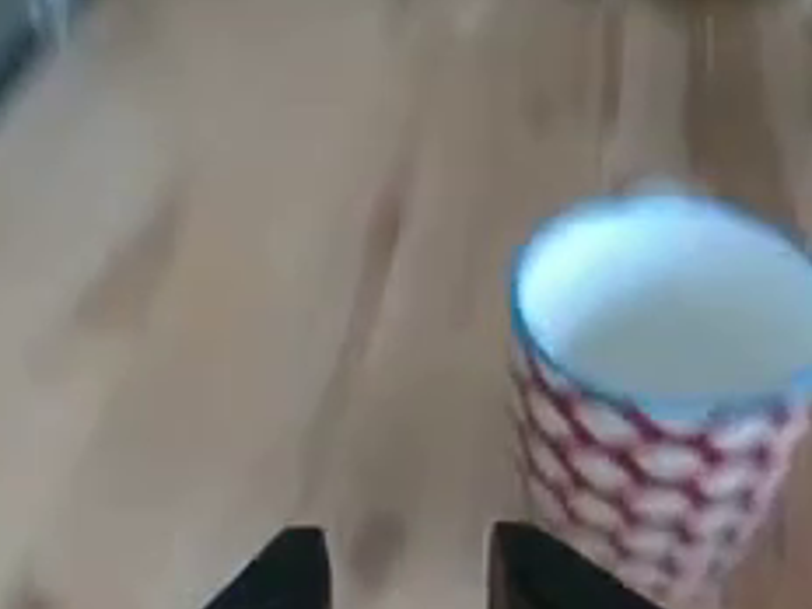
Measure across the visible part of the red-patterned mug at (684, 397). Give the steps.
True span: about 7.5 cm
Edges: (516, 323), (791, 445)
Span in pixels = sqrt((791 - 516)^2 + (445 - 323)^2) = 301 px
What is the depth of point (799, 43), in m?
0.588
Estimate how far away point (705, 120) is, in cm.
54.4
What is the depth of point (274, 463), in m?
0.407
